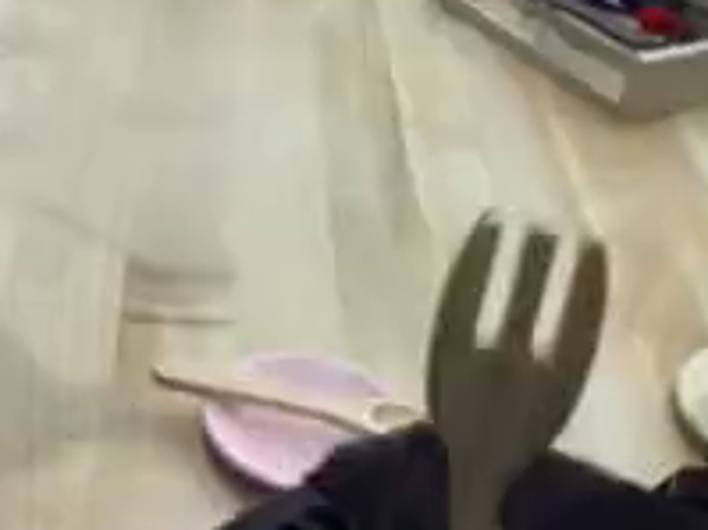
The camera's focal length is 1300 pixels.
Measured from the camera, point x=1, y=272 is 0.545 meters away.
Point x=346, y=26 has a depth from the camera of 0.826 meters.
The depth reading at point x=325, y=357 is 0.518 meters.
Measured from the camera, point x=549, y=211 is 0.679 meters away.
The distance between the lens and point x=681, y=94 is 0.811 meters.
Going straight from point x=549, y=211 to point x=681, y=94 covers 0.185 meters.
